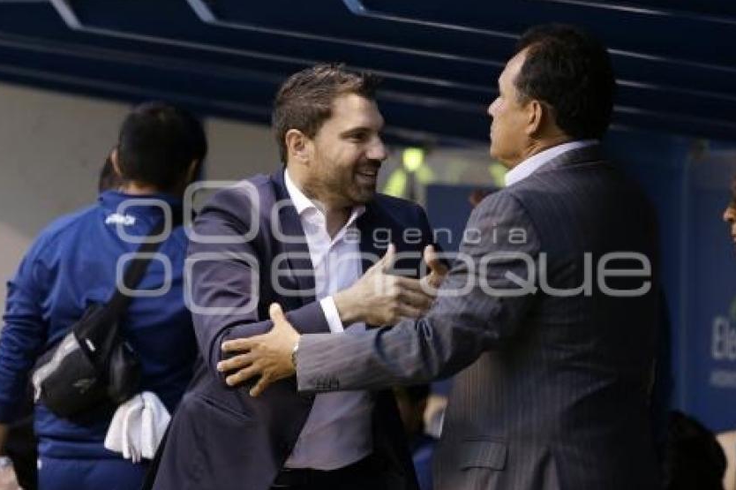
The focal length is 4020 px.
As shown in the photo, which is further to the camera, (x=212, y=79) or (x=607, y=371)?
(x=212, y=79)

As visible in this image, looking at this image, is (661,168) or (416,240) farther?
(661,168)

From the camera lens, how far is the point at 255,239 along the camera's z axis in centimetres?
904

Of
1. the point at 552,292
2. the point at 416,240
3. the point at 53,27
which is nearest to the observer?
the point at 552,292

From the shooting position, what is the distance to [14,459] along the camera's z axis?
514 inches

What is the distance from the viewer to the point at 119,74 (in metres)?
17.5

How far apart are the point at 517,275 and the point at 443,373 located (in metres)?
0.25

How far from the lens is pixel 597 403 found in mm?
8072

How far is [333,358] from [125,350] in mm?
2685

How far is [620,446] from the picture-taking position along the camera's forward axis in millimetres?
8179

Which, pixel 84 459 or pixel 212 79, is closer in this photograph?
pixel 84 459

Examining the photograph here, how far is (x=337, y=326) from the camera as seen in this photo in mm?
8486

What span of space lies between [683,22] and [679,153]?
563 centimetres

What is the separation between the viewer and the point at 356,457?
908 cm

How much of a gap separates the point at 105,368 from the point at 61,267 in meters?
0.38

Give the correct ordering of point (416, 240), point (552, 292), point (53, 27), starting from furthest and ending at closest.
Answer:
point (53, 27) > point (416, 240) > point (552, 292)

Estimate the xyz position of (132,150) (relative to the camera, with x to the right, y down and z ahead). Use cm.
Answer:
(-66, -26, 1125)

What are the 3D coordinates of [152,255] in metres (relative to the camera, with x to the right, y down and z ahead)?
(-0.59, 0.03, 11.06)

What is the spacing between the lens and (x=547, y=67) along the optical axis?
8164 mm

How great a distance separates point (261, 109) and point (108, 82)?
707 millimetres

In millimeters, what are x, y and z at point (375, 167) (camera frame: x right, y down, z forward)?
(17, -178, 9245)

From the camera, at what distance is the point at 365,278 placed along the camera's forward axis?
27.8ft

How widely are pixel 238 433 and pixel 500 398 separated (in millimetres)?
1055
